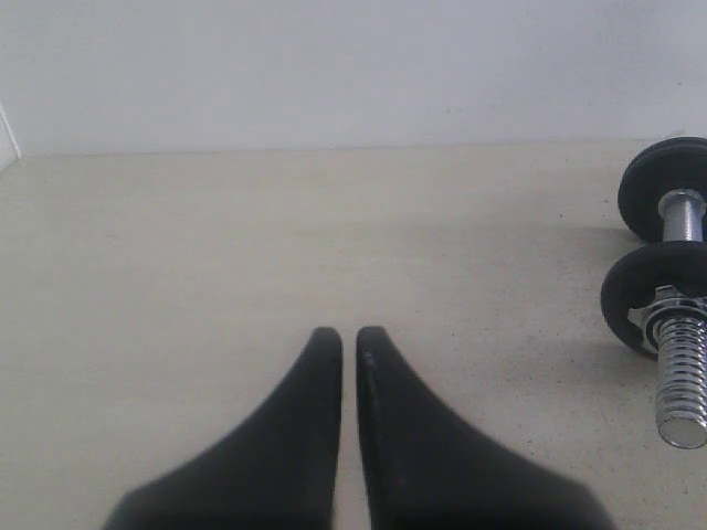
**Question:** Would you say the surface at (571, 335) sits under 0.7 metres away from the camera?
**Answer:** yes

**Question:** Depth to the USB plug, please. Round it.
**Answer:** No USB plug in view, so I can't say.

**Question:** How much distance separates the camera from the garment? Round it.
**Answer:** I can't spot any garment.

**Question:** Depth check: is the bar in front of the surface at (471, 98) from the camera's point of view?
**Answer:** yes

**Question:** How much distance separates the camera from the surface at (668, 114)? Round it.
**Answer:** 0.62 metres

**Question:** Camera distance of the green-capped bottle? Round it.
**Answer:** I don't see a green-capped bottle.

